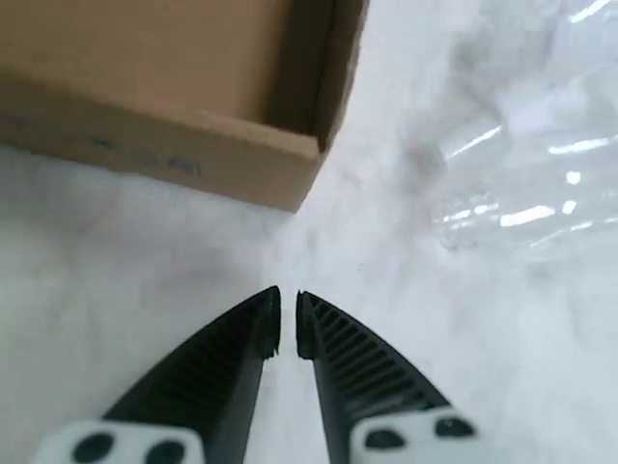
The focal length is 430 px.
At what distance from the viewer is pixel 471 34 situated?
191 mm

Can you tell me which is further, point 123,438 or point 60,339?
point 60,339

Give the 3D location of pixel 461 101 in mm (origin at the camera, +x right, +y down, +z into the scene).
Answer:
(61, -56, 188)

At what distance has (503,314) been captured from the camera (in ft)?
0.59

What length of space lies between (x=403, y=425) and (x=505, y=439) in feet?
0.38

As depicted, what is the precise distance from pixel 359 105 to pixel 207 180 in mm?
76

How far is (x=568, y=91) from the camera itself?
19.1 centimetres

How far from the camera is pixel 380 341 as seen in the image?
0.358 feet

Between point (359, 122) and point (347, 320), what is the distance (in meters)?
0.10

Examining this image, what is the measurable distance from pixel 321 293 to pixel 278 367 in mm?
32

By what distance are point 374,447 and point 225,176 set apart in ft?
0.33

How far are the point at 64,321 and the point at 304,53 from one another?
0.14 meters

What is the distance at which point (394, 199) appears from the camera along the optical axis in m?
0.18

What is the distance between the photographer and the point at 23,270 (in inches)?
6.22

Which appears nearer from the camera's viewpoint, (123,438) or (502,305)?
(123,438)

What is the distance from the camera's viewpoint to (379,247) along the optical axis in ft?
0.58

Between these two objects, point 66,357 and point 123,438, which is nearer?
point 123,438

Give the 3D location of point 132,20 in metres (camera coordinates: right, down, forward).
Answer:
(-0.072, -0.082, 0.169)

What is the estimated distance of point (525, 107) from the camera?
16.1 cm

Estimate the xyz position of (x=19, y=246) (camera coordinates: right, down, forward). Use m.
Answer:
(-0.109, 0.005, 0.160)

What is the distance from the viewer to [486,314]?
7.02 inches
